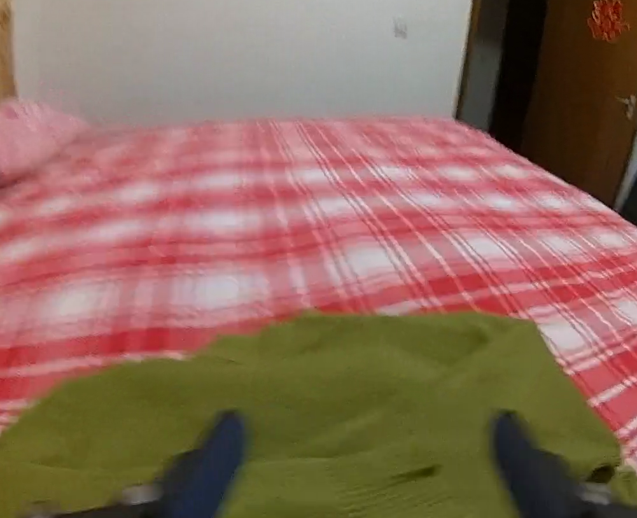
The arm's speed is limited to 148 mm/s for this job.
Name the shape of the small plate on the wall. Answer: Roughly square
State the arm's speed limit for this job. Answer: The arm's speed limit is 148 mm/s.
How far away does point (480, 85) sit from the point where this was shot in centimeters? Answer: 372.8 cm
Is the sweater at (314, 389) in front of point (134, 224), as seen from the camera? Answer: Yes
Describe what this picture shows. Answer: A green piece of knit clothing lies on a bed with a red and white plaid cover, with two dark gripper fingers in front, and a pale wall and a brown door behind.
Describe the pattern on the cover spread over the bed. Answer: It has a red and white plaid pattern.
